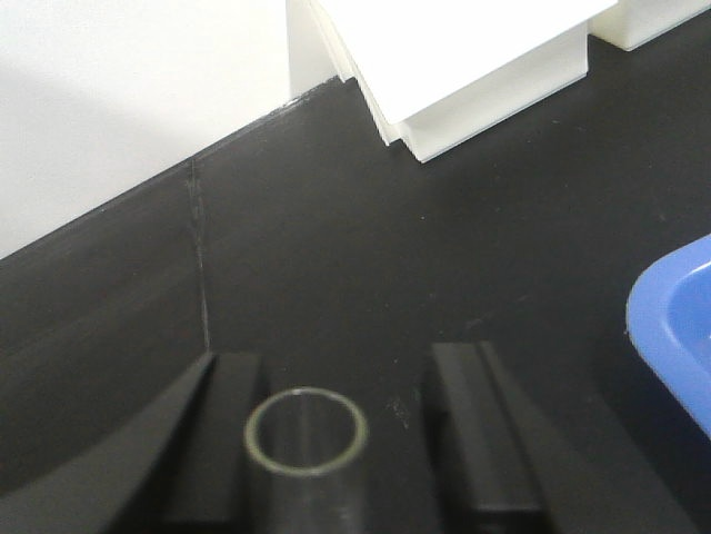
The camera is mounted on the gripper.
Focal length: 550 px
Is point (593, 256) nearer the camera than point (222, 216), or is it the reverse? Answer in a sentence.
In the depth comparison of point (593, 256) and point (222, 216), the closer one is point (593, 256).
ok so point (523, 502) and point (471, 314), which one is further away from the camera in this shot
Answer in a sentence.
Between point (523, 502) and point (471, 314), the more distant from the lens is point (471, 314).
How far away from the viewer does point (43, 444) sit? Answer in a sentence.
The camera's distance to point (43, 444) comes out to 36.7 centimetres.
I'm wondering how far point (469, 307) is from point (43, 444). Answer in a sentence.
distance from point (43, 444) to point (469, 307) is roughly 29.2 centimetres
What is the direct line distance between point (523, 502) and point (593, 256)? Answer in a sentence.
The estimated distance from point (593, 256) to point (523, 502) is 23.7 centimetres.
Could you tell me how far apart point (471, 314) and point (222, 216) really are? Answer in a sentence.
The actual distance between point (471, 314) and point (222, 216) is close to 25.9 centimetres.
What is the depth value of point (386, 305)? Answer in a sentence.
The depth of point (386, 305) is 32.0 centimetres.
